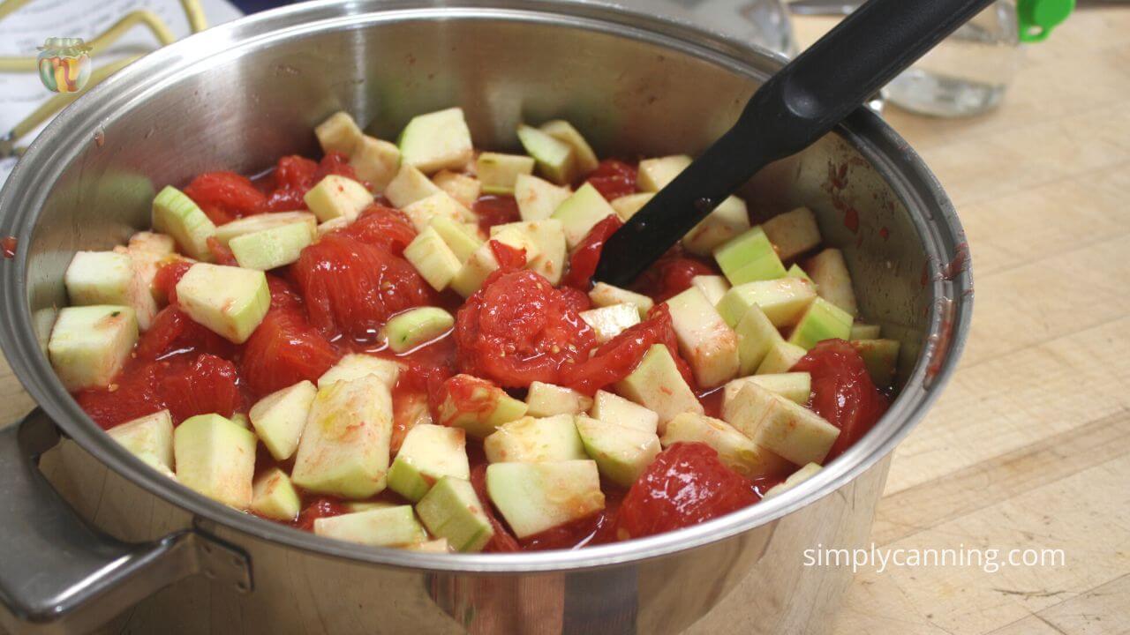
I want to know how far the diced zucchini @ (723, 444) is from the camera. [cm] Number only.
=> 43
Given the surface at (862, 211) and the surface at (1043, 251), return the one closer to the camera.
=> surface at (862, 211)
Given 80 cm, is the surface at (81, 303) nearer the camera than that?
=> yes
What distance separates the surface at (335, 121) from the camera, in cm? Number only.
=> 54
